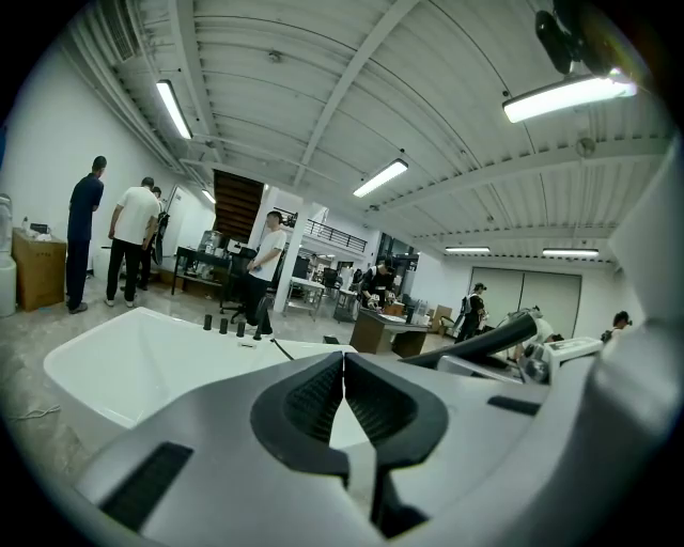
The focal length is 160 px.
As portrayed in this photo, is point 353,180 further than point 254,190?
No

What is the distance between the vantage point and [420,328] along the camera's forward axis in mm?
1732

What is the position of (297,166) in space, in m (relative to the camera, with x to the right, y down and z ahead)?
(-0.830, -2.060, 2.722)

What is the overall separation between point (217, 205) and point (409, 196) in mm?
4802

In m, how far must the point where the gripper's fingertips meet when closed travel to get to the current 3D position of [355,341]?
1.862

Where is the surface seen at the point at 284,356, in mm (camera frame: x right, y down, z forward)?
(-319, 477, 835)

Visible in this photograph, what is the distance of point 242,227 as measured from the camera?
4.374 meters

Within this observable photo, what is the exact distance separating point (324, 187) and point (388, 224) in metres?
2.052

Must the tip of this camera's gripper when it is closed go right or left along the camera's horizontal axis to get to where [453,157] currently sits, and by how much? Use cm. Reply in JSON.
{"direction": "right", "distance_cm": 144.2}

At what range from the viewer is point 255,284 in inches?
78.42

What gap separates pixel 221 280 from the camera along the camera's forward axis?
2.921 m

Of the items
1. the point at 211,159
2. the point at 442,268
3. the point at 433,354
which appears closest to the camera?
the point at 433,354

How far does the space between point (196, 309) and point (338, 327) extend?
106.44 inches

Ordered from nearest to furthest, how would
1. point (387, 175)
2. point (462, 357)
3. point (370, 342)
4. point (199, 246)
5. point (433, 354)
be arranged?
point (462, 357) → point (433, 354) → point (370, 342) → point (387, 175) → point (199, 246)

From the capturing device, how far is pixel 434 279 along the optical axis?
17.207ft

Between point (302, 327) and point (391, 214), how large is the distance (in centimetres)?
331.1

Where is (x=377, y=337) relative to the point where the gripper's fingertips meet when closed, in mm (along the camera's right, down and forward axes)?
(357, 582, 1401)

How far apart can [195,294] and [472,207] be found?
5593 mm

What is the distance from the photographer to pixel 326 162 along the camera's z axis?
8.120ft

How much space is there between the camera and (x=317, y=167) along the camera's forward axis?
2.646 meters

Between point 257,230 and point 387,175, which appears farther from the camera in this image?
point 257,230

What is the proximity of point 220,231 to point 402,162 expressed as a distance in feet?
17.335

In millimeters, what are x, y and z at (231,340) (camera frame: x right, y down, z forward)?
(-621, 384, 776)

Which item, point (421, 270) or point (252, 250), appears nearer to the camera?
point (252, 250)

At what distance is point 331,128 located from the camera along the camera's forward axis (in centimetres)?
169.8

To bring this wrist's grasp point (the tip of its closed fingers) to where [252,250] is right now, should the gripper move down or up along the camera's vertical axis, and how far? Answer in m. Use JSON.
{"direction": "up", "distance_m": 0.451}

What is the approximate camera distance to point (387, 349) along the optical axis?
2.053 meters
